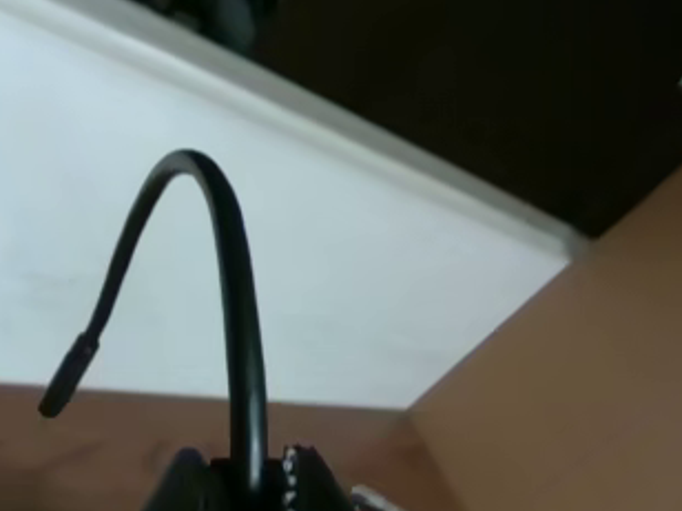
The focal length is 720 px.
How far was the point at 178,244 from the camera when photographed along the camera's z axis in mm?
644

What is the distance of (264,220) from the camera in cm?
68.3

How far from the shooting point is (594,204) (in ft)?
3.484

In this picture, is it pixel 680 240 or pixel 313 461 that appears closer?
pixel 313 461

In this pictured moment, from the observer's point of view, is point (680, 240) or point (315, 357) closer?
point (315, 357)

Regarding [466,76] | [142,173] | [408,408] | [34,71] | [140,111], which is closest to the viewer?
[34,71]

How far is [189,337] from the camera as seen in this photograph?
76.0cm

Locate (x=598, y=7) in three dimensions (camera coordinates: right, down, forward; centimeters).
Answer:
(27.4, -26.8, 80.6)

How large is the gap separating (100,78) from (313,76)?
0.248 m

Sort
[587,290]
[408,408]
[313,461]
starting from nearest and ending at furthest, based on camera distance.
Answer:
1. [313,461]
2. [587,290]
3. [408,408]

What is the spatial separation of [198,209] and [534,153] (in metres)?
0.477

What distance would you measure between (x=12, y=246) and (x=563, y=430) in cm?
79.9

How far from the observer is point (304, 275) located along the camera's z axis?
78.2 centimetres

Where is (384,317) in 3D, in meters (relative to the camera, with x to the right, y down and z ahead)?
(0.051, 0.079, 0.939)

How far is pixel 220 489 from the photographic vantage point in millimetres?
83

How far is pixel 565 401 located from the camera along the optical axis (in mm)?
1056

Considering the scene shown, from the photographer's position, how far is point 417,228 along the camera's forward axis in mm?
827

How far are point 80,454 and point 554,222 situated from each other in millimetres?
697

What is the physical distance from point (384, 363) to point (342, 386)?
0.068m

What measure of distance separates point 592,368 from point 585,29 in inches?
18.41

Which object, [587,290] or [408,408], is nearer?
[587,290]

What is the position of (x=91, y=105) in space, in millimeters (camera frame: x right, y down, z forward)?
(-178, -107, 493)

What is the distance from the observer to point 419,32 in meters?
0.713
